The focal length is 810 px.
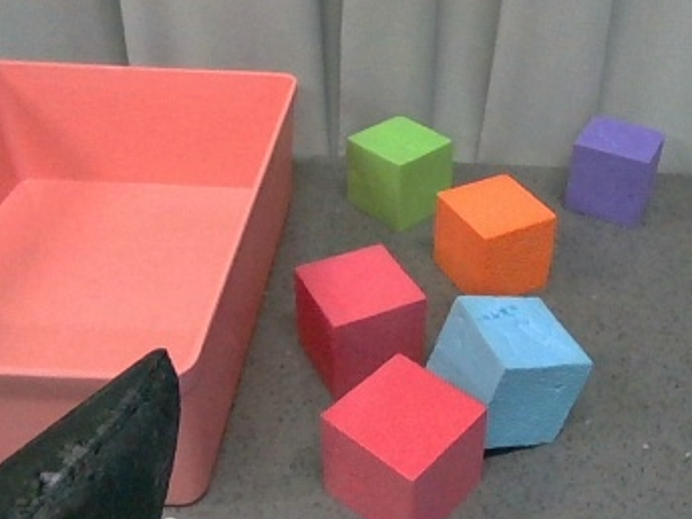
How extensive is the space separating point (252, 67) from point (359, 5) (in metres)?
0.11

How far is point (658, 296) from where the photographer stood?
22.01 inches

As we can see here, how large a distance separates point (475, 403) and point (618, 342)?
168 mm

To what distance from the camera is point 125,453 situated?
8.8 centimetres

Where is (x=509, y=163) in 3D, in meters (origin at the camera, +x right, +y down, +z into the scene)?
(0.148, -0.086, 0.713)

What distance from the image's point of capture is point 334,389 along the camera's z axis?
47.7cm

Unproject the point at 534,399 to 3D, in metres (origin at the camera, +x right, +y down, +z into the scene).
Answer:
(0.100, 0.074, 0.419)

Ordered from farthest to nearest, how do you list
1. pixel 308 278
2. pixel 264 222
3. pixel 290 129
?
pixel 290 129 → pixel 264 222 → pixel 308 278

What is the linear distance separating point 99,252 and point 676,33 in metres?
0.48

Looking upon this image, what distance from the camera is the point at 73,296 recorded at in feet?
1.85

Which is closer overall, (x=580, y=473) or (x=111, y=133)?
(x=580, y=473)

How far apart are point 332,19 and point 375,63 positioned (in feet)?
0.18

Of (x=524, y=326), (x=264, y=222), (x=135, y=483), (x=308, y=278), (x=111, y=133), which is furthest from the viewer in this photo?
(x=111, y=133)

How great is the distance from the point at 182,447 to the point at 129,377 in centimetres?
30.9

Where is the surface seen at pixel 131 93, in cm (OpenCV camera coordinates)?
(-16.5, -12.9, 63.9)

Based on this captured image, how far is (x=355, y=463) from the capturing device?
0.39 m

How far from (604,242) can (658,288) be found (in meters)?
0.07

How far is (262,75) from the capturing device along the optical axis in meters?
0.62

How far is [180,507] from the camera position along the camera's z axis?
1.387ft

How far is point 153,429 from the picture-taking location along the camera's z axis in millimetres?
95

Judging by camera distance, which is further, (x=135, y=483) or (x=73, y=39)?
(x=73, y=39)

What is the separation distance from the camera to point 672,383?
487mm

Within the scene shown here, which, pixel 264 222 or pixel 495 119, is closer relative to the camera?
pixel 264 222
